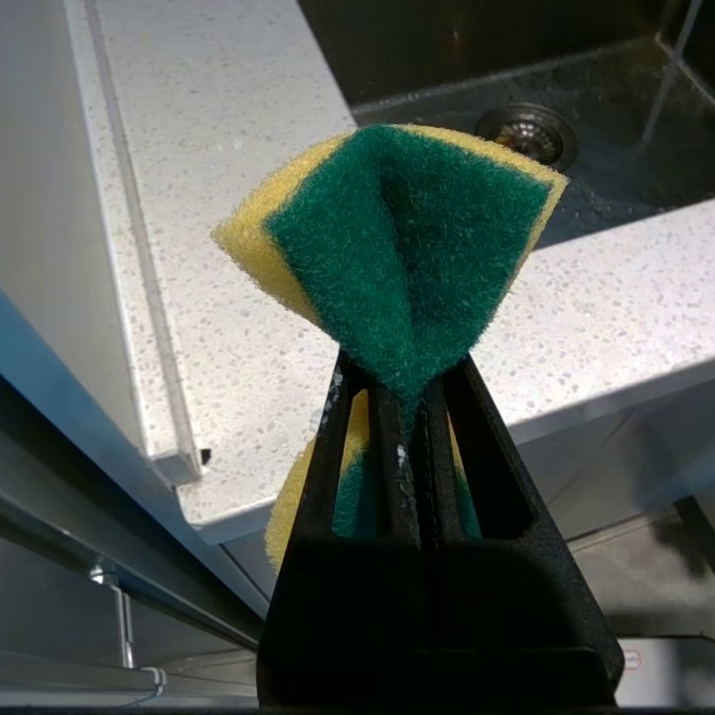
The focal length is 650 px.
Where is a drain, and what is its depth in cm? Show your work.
Location: (526, 127)
Opposite edges: (487, 111), (576, 149)
Size in pixels = √((576 − 487)² + (149 − 111)²) = 97 px
Actual size ≈ 11.4 cm
Depth = focal length × actual size / size in pixels = 650 × 11.4 / 97 = 76.4 cm
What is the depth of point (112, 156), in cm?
38.1
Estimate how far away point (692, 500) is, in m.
1.07
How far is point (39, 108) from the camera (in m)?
0.28
